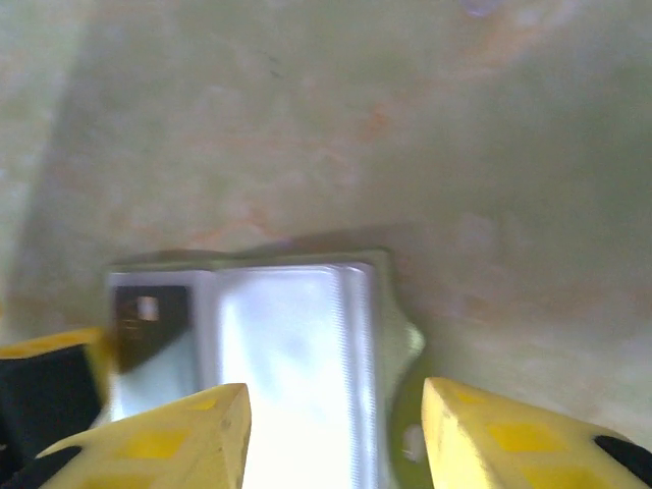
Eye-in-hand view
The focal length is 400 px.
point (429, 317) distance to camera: 146 mm.
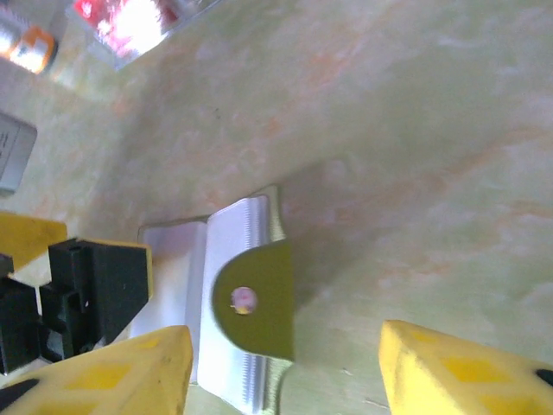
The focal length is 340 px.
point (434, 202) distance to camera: 161 mm.
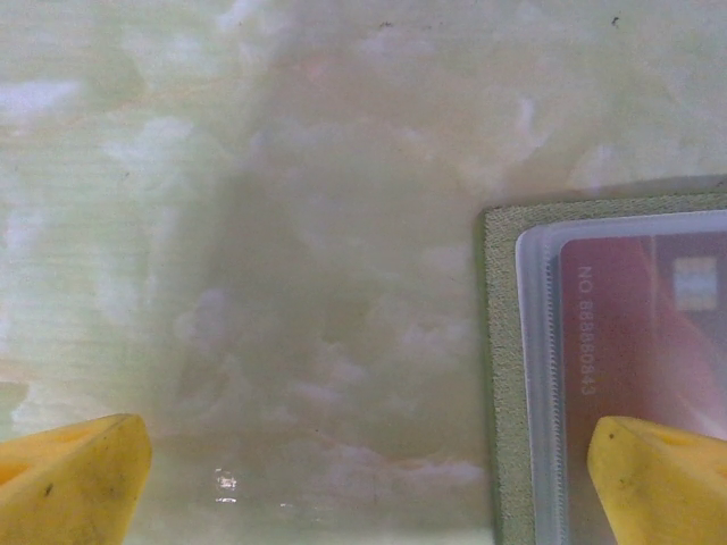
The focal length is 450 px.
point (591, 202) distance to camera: 100 mm.
